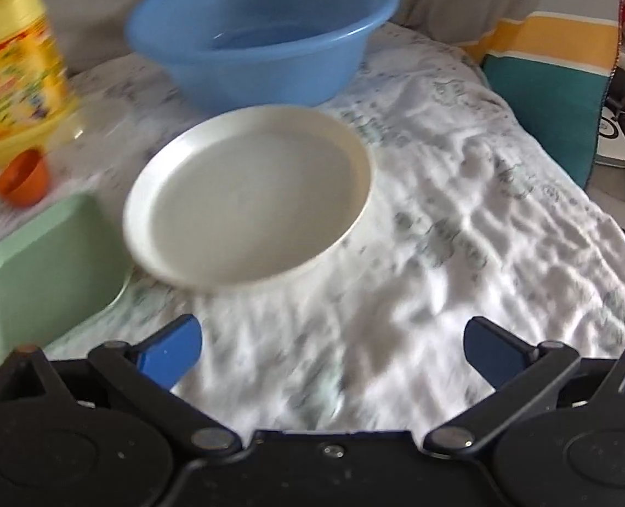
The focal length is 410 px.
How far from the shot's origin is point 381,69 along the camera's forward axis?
0.400 metres

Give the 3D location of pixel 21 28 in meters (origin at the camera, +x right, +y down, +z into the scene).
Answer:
(-0.294, -0.213, 0.279)

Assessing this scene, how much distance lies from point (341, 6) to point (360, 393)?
0.411 m

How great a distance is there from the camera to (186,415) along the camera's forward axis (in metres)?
0.064

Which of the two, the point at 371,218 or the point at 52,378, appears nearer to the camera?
the point at 52,378

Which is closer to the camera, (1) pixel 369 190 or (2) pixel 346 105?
(1) pixel 369 190

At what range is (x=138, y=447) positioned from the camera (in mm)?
53

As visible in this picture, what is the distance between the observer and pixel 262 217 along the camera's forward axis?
29.2cm

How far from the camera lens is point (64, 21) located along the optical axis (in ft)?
1.350

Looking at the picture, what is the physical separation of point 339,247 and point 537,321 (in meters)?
0.135

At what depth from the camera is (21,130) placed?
13.99 inches

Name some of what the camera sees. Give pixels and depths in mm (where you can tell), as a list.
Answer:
- yellow detergent jug [0, 62]: 293 mm
- big blue basin [260, 24]: 465 mm
- green square plate [49, 273]: 282 mm
- orange cup [22, 177]
- round cream plate [249, 194]: 307 mm

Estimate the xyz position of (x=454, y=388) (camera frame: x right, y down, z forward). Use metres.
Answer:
(0.074, 0.072, 0.198)

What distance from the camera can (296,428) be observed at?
196 mm

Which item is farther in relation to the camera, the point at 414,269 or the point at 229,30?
the point at 229,30

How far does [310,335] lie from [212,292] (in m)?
0.068

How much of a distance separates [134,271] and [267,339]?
0.384ft

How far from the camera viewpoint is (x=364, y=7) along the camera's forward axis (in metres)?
0.367
